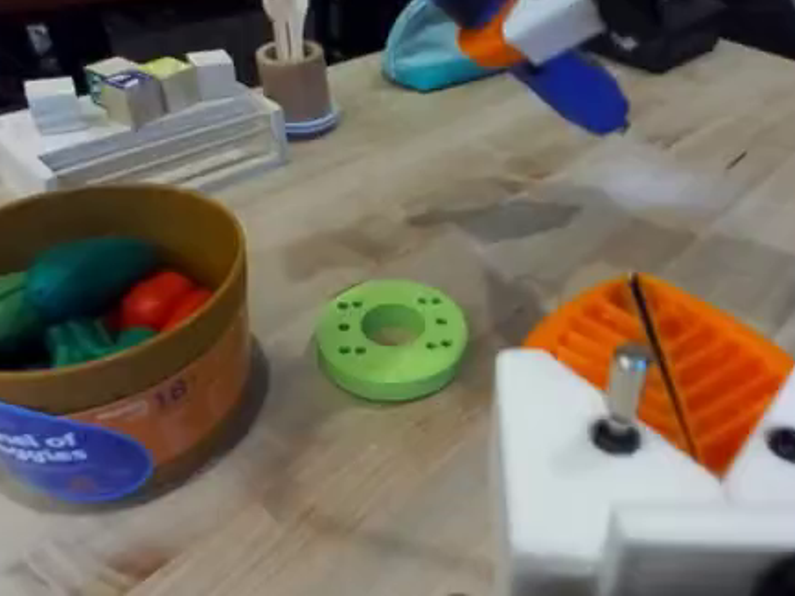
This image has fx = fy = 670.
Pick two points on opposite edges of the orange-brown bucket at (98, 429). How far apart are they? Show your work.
Real size ≈ 15.1 cm
Opposite edges: (64, 192), (78, 500)
Apparent size = √((78 − 64)² + (500 − 192)²) = 308 px
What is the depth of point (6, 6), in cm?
118.2
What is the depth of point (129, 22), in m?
3.030
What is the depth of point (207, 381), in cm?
29.7
